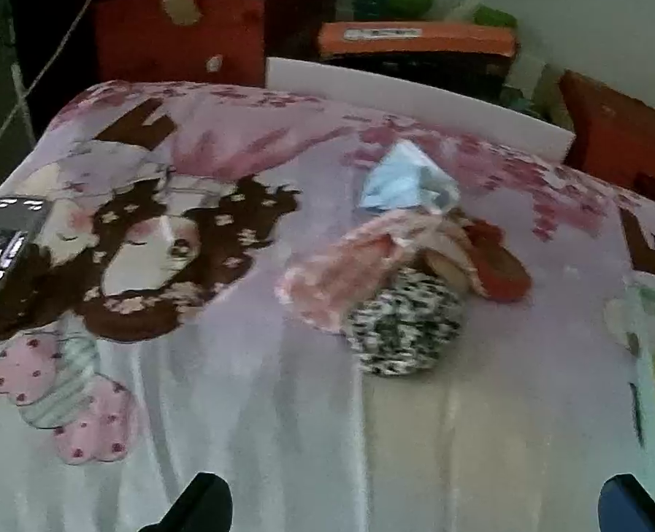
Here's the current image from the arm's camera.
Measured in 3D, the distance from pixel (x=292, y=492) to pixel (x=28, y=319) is 243 mm.
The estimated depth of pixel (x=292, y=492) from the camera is 229 mm.
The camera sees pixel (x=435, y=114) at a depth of 533 mm.
